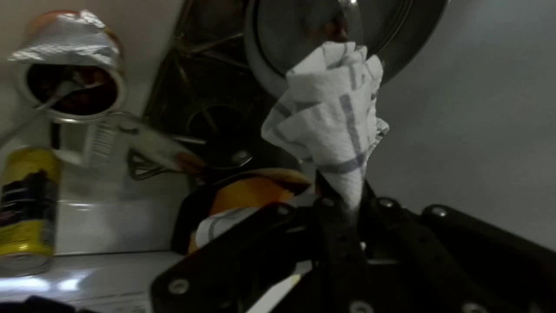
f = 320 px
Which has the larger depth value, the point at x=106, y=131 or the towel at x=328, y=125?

The point at x=106, y=131.

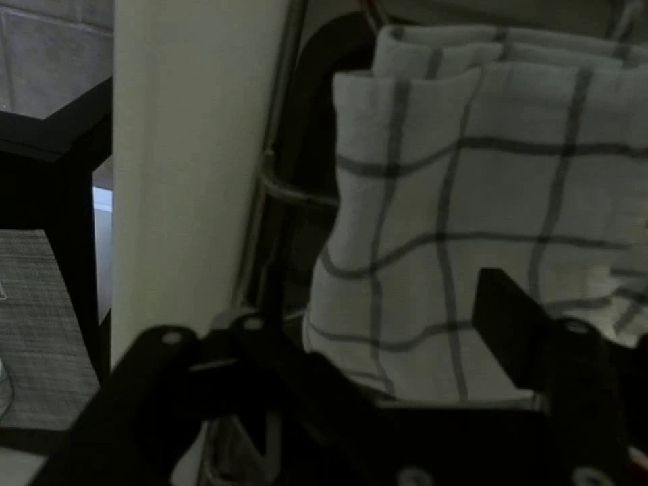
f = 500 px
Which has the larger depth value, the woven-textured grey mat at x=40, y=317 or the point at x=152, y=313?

The woven-textured grey mat at x=40, y=317.

